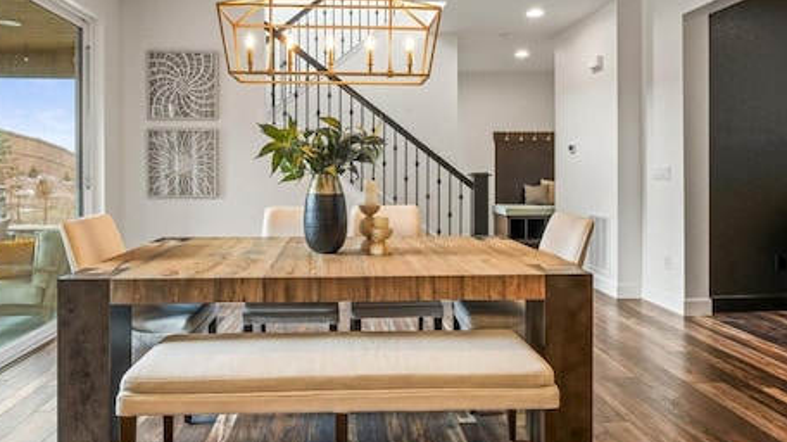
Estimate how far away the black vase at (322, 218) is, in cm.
256.6
